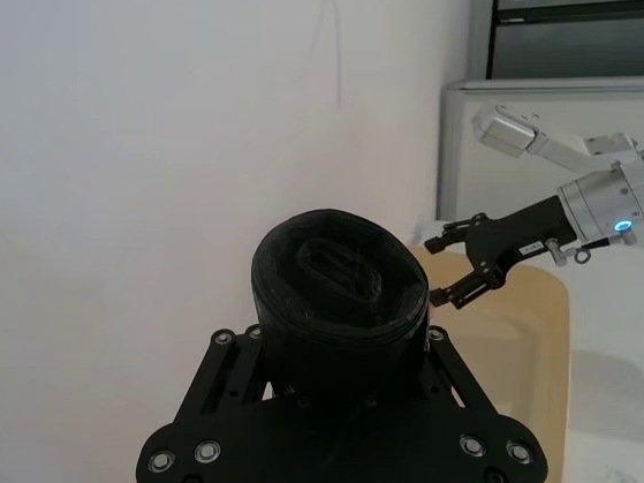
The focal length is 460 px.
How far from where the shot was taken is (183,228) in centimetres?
29.0

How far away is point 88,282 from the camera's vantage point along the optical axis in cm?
22.8

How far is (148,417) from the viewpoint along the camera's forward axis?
0.283 metres

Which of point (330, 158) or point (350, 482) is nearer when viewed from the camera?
point (350, 482)

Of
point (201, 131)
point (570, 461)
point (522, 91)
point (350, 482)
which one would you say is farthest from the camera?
point (522, 91)

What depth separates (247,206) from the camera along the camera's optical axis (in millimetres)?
351

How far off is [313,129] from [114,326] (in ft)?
0.840

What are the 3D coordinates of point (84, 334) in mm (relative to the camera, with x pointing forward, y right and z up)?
(230, -123, -49)

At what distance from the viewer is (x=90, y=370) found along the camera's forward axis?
23.6cm

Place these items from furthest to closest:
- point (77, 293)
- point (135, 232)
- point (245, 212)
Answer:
point (245, 212)
point (135, 232)
point (77, 293)

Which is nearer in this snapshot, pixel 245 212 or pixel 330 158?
pixel 245 212

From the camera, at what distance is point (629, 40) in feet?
2.952

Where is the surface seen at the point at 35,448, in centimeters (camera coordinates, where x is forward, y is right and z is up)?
(21.1, -13.9, -10.0)

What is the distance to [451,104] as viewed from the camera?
2.806ft

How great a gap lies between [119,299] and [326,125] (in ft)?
0.888

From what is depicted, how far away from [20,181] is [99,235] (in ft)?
0.160

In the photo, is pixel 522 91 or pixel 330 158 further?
pixel 522 91

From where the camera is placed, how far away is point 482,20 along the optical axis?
952 mm

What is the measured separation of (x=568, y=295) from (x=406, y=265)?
0.487 meters

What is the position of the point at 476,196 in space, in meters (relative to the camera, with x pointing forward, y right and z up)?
(0.919, 0.309, 0.090)

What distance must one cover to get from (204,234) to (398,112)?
41.2 cm

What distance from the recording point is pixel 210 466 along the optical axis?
9.7cm

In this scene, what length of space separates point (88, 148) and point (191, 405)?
151 millimetres
